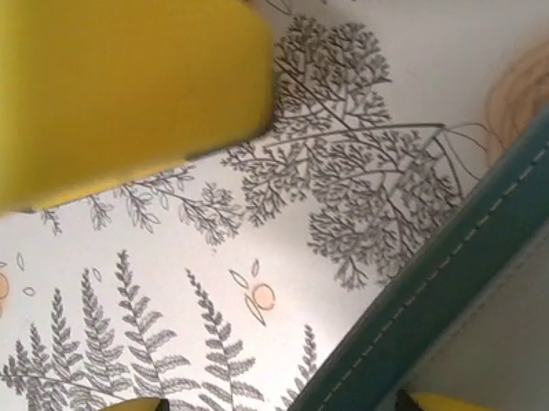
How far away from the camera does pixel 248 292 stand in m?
0.157

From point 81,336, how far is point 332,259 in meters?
0.104

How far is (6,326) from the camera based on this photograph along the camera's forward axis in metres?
0.216

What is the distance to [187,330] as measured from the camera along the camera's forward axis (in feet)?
0.555

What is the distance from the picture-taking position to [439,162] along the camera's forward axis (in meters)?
0.129

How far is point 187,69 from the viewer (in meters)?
0.064

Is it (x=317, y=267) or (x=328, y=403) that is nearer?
(x=328, y=403)

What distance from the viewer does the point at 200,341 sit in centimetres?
16.7

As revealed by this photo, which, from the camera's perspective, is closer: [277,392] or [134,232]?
[277,392]

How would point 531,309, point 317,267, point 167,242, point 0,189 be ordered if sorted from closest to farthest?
point 0,189 < point 531,309 < point 317,267 < point 167,242

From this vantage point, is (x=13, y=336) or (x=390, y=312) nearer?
(x=390, y=312)

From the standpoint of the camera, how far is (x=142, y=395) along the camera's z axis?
0.588 feet

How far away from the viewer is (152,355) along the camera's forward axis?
177mm

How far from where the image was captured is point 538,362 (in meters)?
0.091

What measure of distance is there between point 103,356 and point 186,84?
0.149m

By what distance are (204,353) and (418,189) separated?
0.083 meters

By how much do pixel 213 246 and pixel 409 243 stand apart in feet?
0.196

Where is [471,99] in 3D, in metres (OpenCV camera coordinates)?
(0.046, -0.025, 0.126)

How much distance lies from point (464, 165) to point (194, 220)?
8.1 centimetres

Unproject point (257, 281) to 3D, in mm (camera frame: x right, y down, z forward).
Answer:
(-5, 22, 156)

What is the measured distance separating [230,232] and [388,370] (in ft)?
0.252

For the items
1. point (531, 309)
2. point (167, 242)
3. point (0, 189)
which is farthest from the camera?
point (167, 242)

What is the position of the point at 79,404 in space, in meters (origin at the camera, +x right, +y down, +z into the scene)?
(-0.072, 0.073, 0.195)
